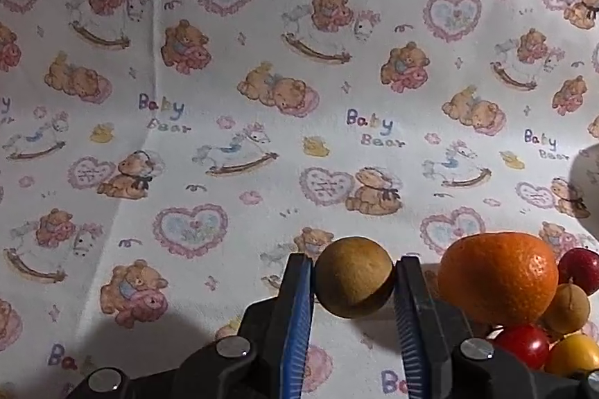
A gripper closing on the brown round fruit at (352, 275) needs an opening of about 0.022 m.
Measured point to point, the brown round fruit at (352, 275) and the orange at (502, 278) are 0.068 m apart.
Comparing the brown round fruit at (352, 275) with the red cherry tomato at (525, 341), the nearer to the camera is the brown round fruit.
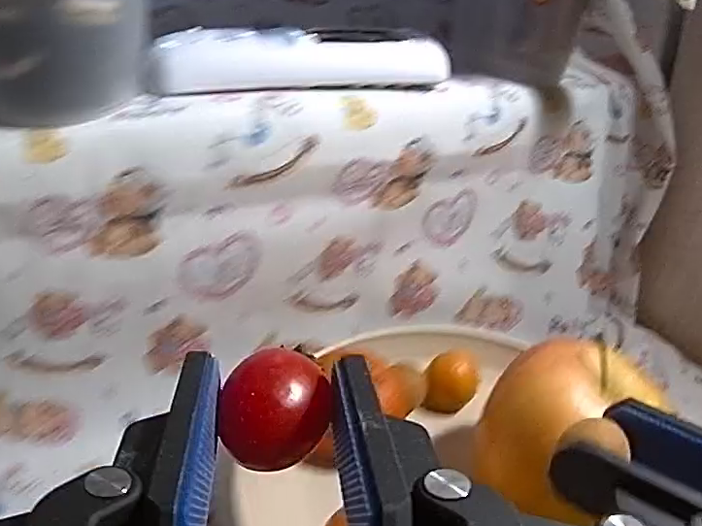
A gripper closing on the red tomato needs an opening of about 0.025 m.
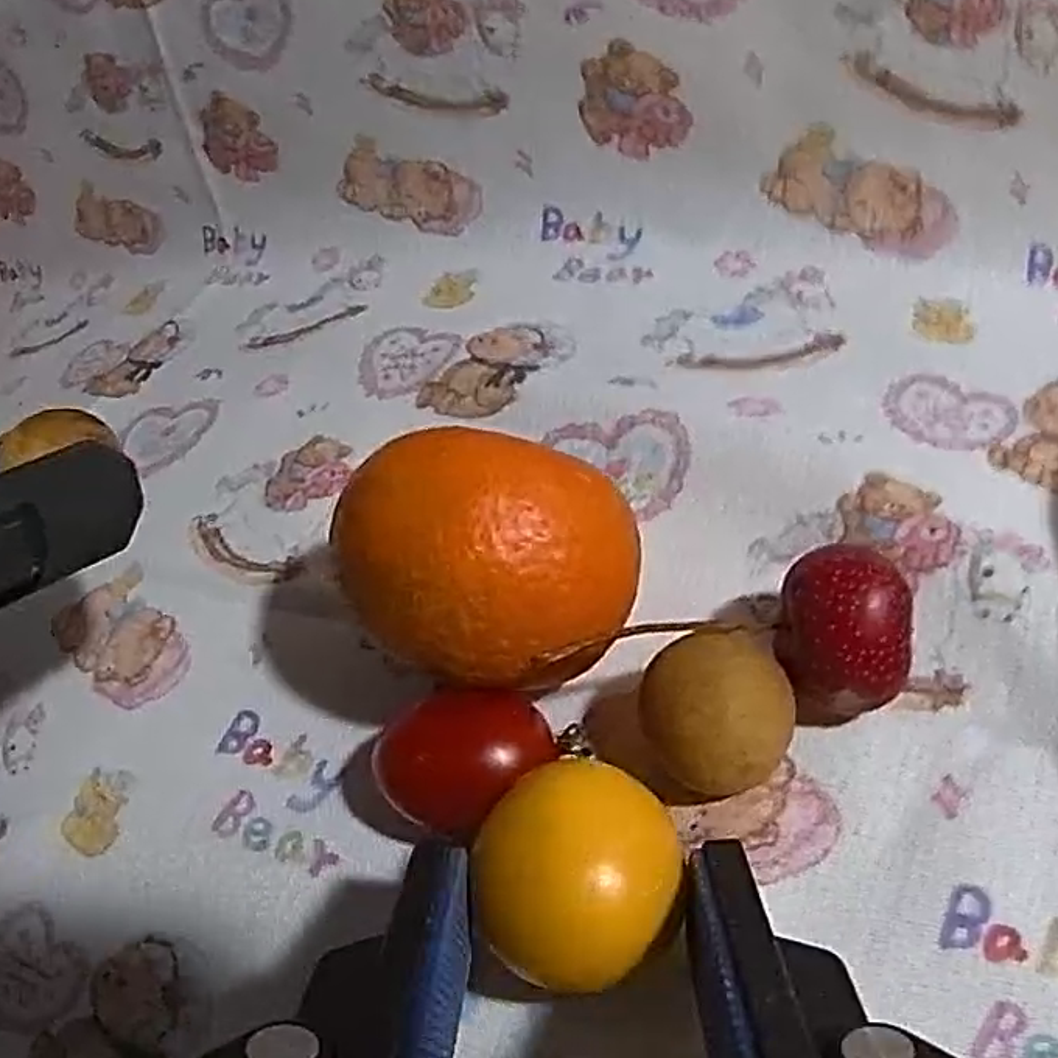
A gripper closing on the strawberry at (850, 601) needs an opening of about 0.021 m.
